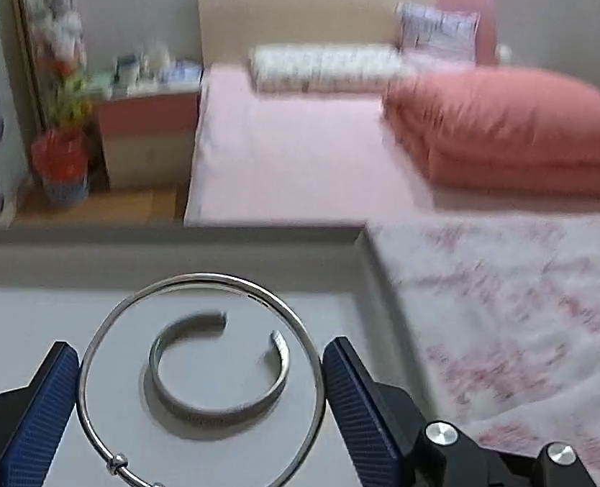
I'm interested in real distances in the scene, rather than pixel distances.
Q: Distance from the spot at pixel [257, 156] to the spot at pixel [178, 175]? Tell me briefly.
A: It comes to 80.7 cm.
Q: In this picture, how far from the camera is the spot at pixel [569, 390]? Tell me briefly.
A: The spot at pixel [569, 390] sits about 19.9 cm away.
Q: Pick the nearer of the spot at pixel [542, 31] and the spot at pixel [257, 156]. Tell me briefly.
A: Pretty sure it's the spot at pixel [257, 156].
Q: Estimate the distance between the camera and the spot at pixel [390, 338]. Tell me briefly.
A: About 20.9 cm.
